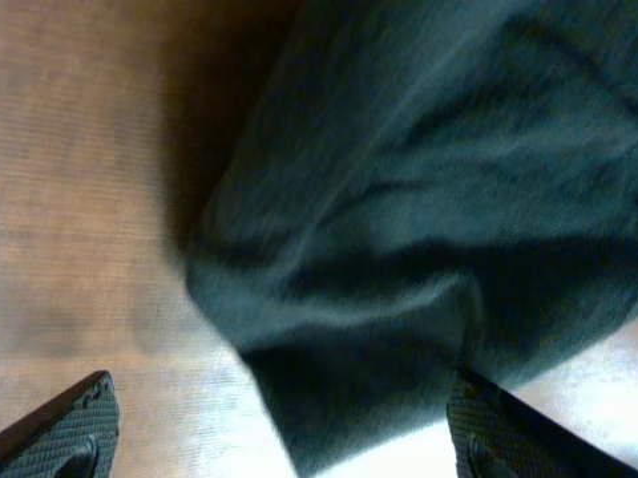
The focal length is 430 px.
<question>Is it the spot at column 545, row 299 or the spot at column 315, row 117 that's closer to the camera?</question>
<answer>The spot at column 315, row 117.</answer>
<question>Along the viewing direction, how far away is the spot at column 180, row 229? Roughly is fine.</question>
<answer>Approximately 3 inches.</answer>
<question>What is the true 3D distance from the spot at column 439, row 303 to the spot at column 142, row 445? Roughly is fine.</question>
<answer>Approximately 4 inches.</answer>
